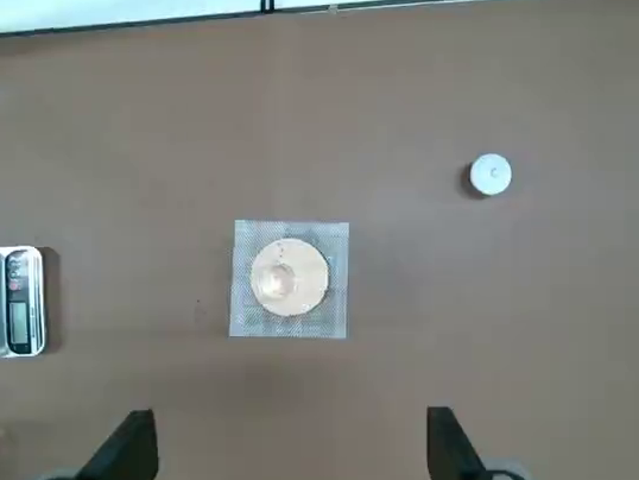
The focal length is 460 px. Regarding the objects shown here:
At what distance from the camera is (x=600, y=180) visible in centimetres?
60.6

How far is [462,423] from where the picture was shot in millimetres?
600

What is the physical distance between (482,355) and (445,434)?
0.528m

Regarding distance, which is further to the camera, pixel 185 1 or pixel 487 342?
pixel 185 1

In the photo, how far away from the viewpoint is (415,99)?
24.50 inches

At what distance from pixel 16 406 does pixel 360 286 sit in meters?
0.504

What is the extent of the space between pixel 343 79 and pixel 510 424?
20.17 inches

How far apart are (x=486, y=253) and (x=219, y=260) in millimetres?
358

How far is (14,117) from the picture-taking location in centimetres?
64.6

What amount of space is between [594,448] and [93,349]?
68.4 cm

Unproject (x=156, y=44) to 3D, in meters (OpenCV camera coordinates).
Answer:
(-0.227, -0.271, 0.642)

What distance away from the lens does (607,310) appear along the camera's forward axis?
59.8 cm

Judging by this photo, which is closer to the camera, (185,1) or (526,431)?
(526,431)

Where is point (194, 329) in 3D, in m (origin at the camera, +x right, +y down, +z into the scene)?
(-0.170, 0.122, 0.621)

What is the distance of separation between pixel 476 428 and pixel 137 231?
52.8cm

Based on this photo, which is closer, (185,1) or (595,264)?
(595,264)

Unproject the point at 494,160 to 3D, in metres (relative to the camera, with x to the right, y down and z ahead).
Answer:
(0.224, -0.101, 0.588)

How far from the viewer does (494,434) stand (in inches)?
23.52

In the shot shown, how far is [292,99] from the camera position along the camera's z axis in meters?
0.630

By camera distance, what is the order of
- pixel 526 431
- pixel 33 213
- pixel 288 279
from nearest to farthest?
1. pixel 288 279
2. pixel 526 431
3. pixel 33 213

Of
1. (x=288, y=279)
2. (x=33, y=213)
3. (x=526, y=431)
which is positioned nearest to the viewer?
(x=288, y=279)

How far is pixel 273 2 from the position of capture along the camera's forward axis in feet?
2.107

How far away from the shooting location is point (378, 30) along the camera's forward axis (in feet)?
2.064
